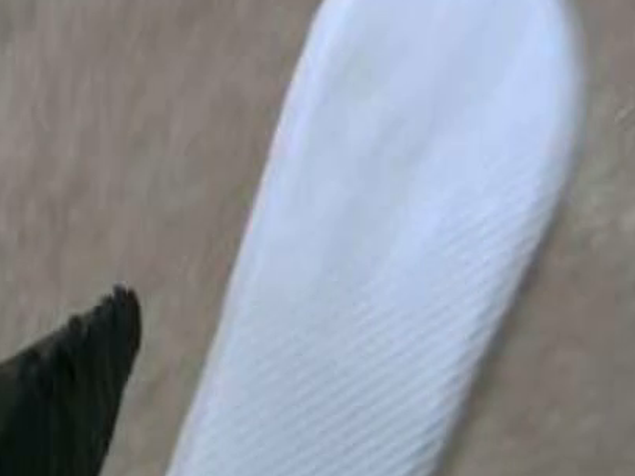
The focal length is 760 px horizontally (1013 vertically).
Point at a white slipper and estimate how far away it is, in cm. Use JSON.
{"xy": [428, 117], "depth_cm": 30.3}
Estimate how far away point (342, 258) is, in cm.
29.7
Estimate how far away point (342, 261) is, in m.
0.297
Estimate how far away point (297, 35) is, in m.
0.328
